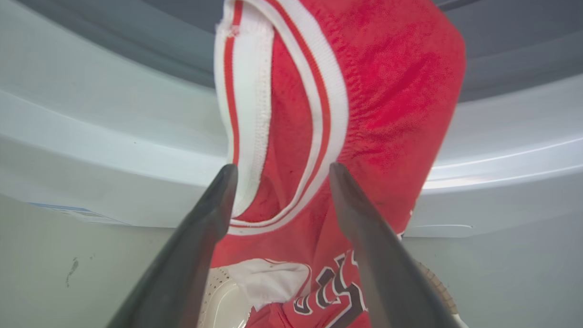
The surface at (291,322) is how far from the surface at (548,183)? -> Between the surface at (548,183) and the surface at (291,322), the distance is 233 millimetres.
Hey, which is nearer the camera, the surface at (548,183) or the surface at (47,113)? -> Of the surface at (548,183) and the surface at (47,113), the camera is closer to the surface at (47,113).
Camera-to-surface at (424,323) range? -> The scene depth at the surface at (424,323) is 51 millimetres.
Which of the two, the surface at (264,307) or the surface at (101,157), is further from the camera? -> Comparing the surface at (264,307) with the surface at (101,157), the object at greater depth is the surface at (264,307).
